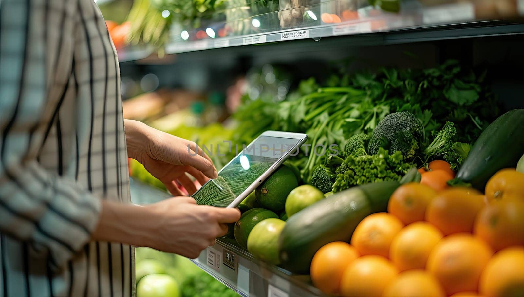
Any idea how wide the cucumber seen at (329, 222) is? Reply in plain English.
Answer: The cucumber seen at (329, 222): about 6.1 centimeters.
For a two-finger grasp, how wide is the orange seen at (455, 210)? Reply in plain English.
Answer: roughly 7.0 centimeters
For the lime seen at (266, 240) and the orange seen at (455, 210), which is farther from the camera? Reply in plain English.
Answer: The lime is deeper.
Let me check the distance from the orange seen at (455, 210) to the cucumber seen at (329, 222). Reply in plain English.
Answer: They're about 16.4 centimeters apart.
